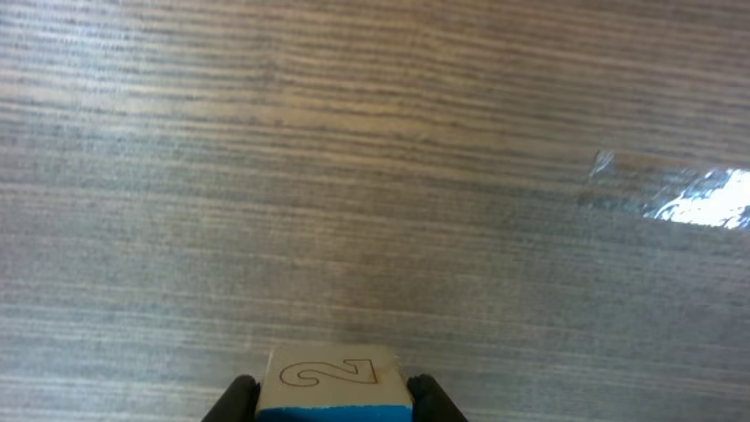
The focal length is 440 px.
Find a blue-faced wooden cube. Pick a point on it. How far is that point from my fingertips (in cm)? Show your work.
Where the fingertips would meet: pixel (333, 402), depth ≈ 9.5 cm
Blue-faced wooden cube: pixel (334, 402), depth ≈ 8.0 cm
Ahead = object depth − fingertip depth = 8.0 − 9.5 = -1.5 cm
Right of the fingertips ≈ 0.0 cm
Down from the fingertips ≈ -0.5 cm
Distance = √(ahead² + right² + down²) = √((-1.5)² + 0.0² + (-0.5)²) = 1.6 cm
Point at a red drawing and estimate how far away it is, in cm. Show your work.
Position in the image: (298, 375)
Opposite edges: (279, 375), (373, 371)
Span in pixels = √((373 − 279)² + (375 − 371)²) = 94 px
Actual span ≈ 2.0 cm
Distance from the camera = focal length × actual span / span in pixels = 440 × 2.0 / 94 = 9.4 cm
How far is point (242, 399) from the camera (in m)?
0.08
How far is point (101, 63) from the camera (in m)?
0.13
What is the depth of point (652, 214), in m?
0.14
